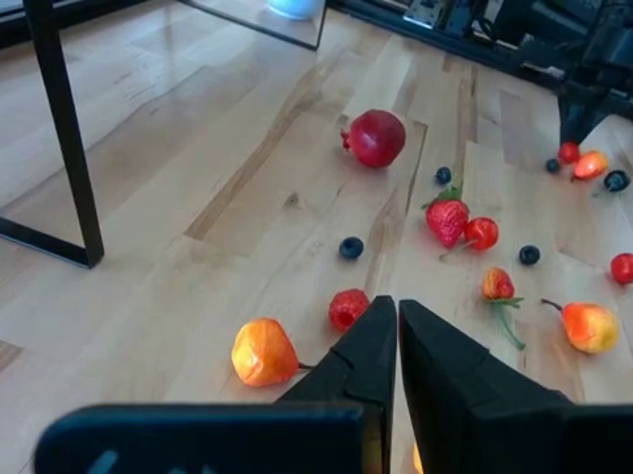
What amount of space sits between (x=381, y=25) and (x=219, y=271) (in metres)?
0.553

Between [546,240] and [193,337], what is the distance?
0.303 meters

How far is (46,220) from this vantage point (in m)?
0.278

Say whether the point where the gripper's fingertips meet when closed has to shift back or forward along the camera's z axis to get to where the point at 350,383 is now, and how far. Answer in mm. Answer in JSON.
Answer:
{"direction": "back", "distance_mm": 45}

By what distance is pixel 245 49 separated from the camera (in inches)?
19.48

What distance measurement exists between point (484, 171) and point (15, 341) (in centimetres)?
39.1

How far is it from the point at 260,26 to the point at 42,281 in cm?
43.2

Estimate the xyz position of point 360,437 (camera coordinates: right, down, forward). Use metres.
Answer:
(0.004, 0.017, 0.035)

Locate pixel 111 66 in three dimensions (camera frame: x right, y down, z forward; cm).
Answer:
(-18.9, -15.9, 41.6)

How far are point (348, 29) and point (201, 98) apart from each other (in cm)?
28.9

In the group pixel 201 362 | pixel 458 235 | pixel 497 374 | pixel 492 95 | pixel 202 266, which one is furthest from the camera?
pixel 492 95

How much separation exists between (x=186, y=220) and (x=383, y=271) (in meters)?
0.138

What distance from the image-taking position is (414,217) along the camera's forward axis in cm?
34.8

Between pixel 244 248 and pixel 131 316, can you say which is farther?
pixel 244 248

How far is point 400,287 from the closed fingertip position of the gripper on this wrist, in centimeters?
18.7

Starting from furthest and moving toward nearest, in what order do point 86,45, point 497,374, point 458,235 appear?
point 86,45 → point 458,235 → point 497,374

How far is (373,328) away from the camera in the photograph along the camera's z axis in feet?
0.279

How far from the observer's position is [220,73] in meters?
0.448

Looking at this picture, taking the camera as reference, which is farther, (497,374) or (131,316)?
(131,316)

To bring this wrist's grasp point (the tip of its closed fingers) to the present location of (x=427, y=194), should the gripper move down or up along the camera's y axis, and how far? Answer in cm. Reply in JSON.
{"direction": "up", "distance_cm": 5.8}

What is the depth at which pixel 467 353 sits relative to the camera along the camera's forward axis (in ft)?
0.235

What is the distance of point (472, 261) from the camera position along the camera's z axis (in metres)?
0.323

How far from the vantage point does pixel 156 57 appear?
17.49 inches

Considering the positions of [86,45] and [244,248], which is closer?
[244,248]

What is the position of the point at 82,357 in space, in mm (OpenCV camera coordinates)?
(-113, 59, 219)

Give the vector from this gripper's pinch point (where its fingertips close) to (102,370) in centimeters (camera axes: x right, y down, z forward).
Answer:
(-12.4, 4.5, 10.7)

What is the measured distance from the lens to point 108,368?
0.217 metres
